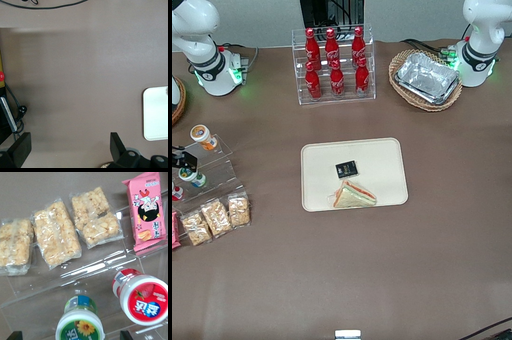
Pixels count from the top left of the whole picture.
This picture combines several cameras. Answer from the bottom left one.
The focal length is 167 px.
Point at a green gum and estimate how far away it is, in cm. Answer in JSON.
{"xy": [79, 334], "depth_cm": 18.5}
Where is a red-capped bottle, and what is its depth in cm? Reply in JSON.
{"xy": [145, 299], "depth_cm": 17.8}
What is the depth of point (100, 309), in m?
0.353
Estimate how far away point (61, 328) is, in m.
0.185
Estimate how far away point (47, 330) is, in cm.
36.2
